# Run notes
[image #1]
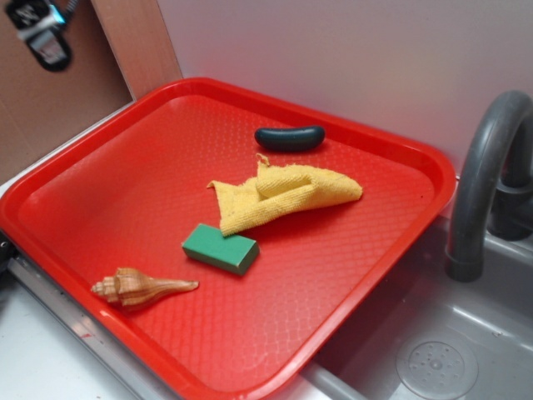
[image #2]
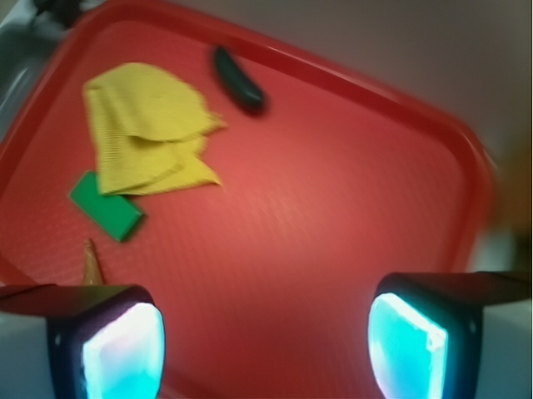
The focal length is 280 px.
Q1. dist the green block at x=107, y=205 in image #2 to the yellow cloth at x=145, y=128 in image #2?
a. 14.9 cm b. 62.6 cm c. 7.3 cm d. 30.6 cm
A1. c.

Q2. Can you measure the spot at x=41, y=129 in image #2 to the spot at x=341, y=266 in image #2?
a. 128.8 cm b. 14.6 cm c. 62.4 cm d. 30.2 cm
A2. d.

